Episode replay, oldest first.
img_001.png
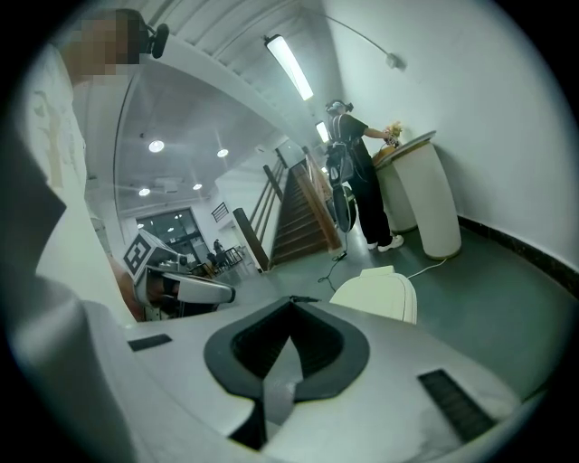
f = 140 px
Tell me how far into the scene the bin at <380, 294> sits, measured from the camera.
about 0.9 ft
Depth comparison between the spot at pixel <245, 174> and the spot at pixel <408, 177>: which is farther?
the spot at pixel <245, 174>
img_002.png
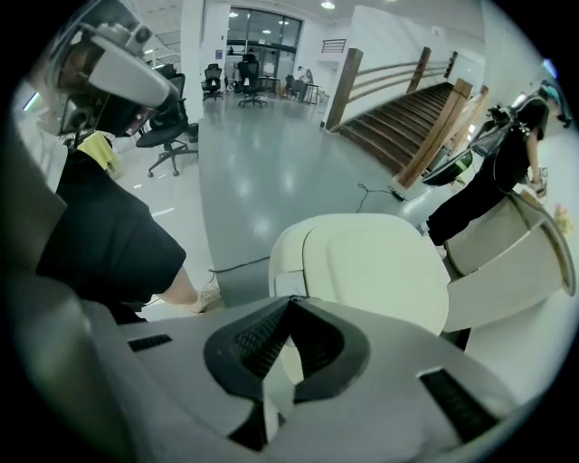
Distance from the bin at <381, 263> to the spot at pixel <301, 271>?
about 0.3 ft
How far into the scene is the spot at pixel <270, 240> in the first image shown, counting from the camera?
about 9.9 ft
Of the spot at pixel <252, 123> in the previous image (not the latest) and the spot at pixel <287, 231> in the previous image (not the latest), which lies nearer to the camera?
the spot at pixel <287, 231> in the previous image (not the latest)
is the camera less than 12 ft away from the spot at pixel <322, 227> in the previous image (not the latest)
yes
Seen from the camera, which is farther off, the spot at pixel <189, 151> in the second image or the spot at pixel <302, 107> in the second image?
the spot at pixel <302, 107> in the second image
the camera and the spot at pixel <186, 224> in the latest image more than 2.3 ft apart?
yes
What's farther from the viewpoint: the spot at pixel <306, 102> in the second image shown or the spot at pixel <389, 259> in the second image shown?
the spot at pixel <306, 102> in the second image shown
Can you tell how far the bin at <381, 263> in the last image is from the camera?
about 0.5 ft
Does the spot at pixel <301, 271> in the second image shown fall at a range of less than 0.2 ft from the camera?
no
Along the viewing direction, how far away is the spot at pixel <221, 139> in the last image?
about 4.1 ft
